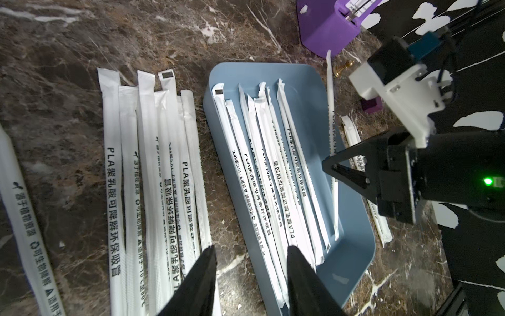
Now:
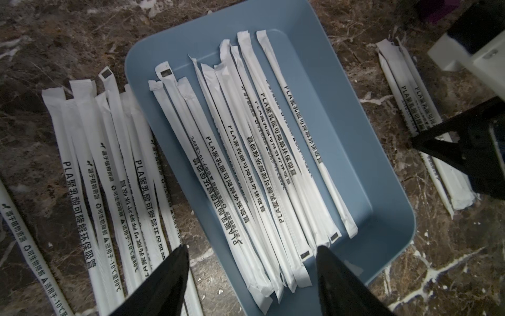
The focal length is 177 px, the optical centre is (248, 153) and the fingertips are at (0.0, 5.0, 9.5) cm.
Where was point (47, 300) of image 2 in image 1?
out of view
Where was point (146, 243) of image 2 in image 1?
[182, 249]
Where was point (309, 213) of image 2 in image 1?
[312, 232]
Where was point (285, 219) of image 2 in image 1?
[295, 235]
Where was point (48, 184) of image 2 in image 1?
[77, 169]
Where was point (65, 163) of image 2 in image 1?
[109, 149]
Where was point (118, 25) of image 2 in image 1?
[181, 38]
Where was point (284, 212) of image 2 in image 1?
[295, 228]
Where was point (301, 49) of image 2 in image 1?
[307, 105]
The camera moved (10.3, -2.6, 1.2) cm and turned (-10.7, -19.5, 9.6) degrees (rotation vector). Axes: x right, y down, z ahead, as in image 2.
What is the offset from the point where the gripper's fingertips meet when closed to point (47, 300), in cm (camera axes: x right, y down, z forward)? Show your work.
Match in image 1: out of view, so can't triangulate
Depth by eye ~ 15.0 cm
Right of the camera ~ -17.0 cm
Down from the camera ~ 11.8 cm
Offset = (right, down, depth) - fingertips = (-17.0, 11.8, 15.0) - (0.0, 5.0, 9.5) = (-17.0, 6.8, 5.5) cm
Between the fingers? no
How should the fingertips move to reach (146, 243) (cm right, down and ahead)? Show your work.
Match in image 1: (182, 249)
Lens distortion: small
Without the rotation = (182, 249) rotated by (10.7, 19.5, -9.6) degrees = (259, 210)
Disparity in x = 259 - 146 = 113 px
Pixels from centre = 259 - 248 = 11 px
Depth = (focal length * move right - pixels from centre * move ahead) / disparity = (177 * 10.3 - 11 * 1.2) / 113 = (1823.1 - 13.2) / 113 = 1809.9 / 113 = 16.0 cm
Right of the camera ~ -9.2 cm
Down from the camera ~ 7.6 cm
Offset = (right, down, depth) - fingertips = (-9.2, 7.6, 16.0) - (0.0, 5.0, 9.5) = (-9.2, 2.6, 6.5) cm
Between the fingers? no
